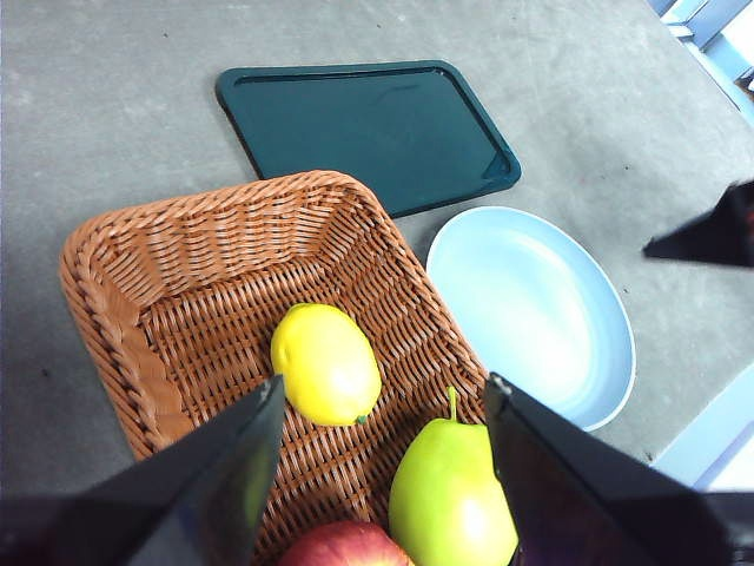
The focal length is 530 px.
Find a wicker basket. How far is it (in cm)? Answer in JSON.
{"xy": [179, 285], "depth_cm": 33.4}
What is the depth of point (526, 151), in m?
0.58
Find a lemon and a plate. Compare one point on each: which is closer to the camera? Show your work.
Lemon: at (323, 356), depth ≈ 29.5 cm
Plate: at (540, 313), depth ≈ 47.2 cm
Depths: 29.5 < 47.2
Answer: lemon
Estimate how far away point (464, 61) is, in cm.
61.1
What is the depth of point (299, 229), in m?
0.37
